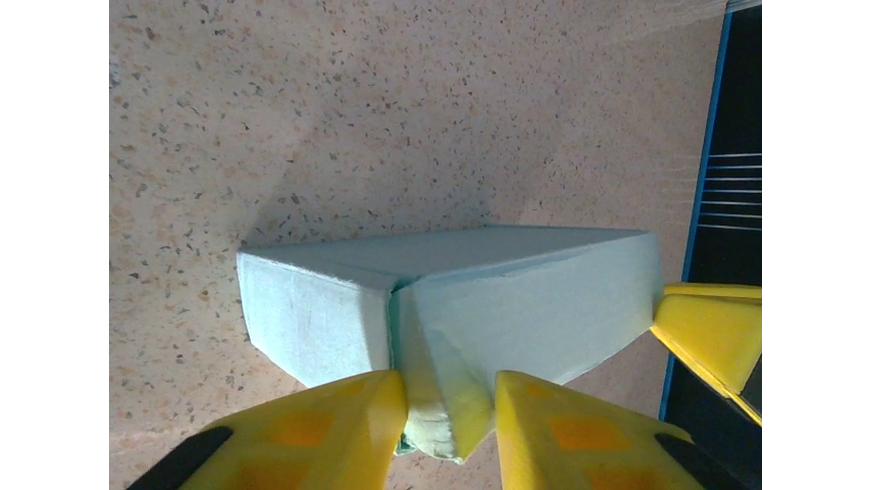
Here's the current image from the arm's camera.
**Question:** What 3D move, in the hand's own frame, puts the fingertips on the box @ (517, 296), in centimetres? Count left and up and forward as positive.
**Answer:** -2, 1, 2

